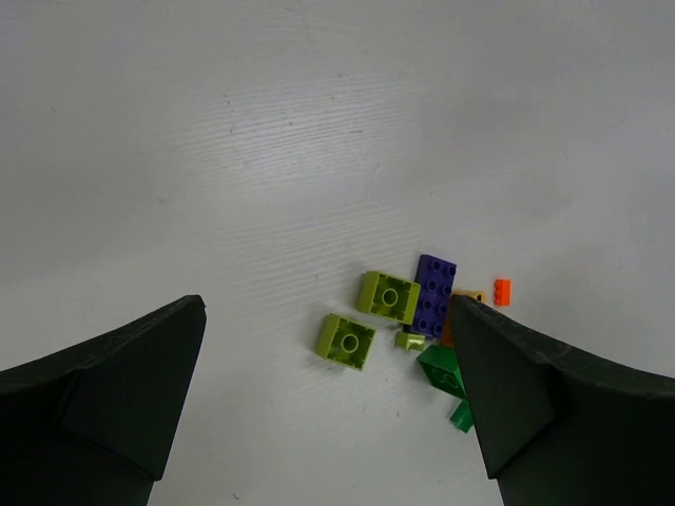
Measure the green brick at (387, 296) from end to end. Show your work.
True size ≈ 4.3 cm
Endpoints: (361, 289), (415, 305)
Size in pixels = sqrt((415 - 361)^2 + (305 - 289)^2) = 56 px
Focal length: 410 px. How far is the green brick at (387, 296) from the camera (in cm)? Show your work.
Distance from the camera = focal length * true size / size in pixels = 410 * 4.3 / 56 = 31.5 cm
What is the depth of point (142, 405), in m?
0.10
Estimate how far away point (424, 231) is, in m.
0.34
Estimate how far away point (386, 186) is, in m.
0.33
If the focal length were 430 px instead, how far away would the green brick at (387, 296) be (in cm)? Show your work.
Distance from the camera = focal length * true size / size in pixels = 430 * 4.3 / 56 = 33.0 cm
